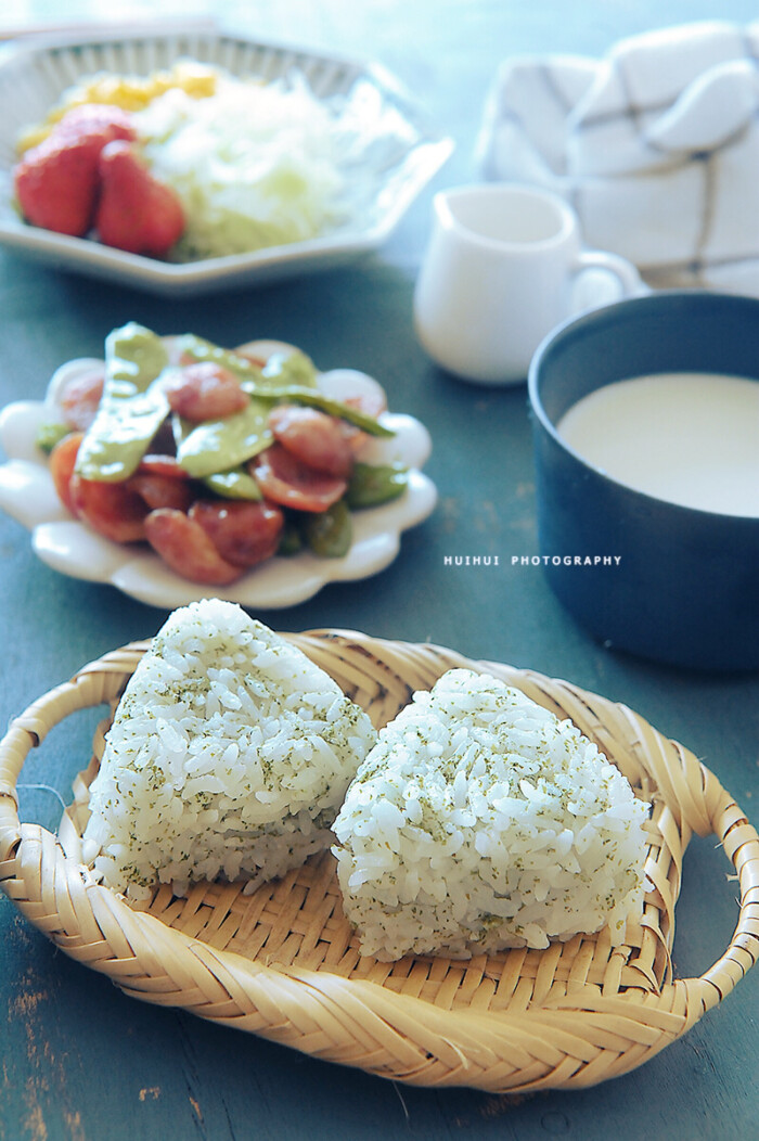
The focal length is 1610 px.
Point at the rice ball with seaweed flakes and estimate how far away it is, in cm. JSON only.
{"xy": [486, 828], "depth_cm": 36.3}
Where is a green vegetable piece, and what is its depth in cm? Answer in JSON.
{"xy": [281, 381], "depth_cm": 49.9}
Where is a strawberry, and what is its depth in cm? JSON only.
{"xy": [67, 169], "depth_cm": 56.4}
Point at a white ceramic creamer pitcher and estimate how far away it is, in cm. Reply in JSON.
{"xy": [506, 280], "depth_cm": 51.7}
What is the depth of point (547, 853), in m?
0.36
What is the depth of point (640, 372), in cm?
48.1
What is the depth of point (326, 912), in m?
0.39
